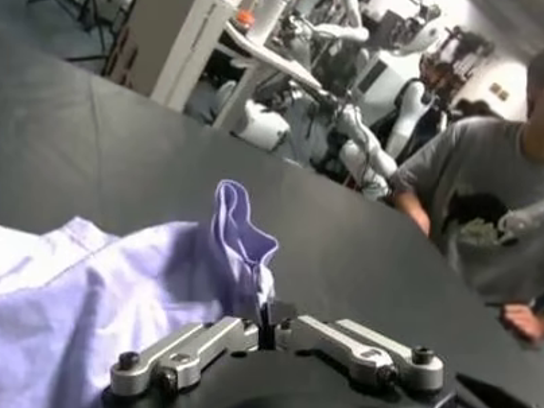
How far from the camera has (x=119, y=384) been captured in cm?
14.2

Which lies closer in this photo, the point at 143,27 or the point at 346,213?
the point at 346,213

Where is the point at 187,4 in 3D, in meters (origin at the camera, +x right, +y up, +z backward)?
(-0.237, 0.559, -1.224)

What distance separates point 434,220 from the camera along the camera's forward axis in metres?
1.25

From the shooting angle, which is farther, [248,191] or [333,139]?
[333,139]

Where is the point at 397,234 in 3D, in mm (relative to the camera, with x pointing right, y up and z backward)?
(214, -53, -771)

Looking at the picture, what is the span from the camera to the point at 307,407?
130 mm

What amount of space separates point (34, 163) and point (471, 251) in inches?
43.02

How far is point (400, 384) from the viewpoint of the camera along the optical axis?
15.7cm

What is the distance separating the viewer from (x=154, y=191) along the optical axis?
0.43 meters

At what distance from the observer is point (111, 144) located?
0.45 metres

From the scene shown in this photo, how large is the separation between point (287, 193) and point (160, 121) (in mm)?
198

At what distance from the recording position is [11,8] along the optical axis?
8.465 feet

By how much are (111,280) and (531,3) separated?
7775 mm

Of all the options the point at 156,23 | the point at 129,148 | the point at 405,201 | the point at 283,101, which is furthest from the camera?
the point at 283,101

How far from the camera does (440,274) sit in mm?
746

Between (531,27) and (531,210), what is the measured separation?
22.452ft

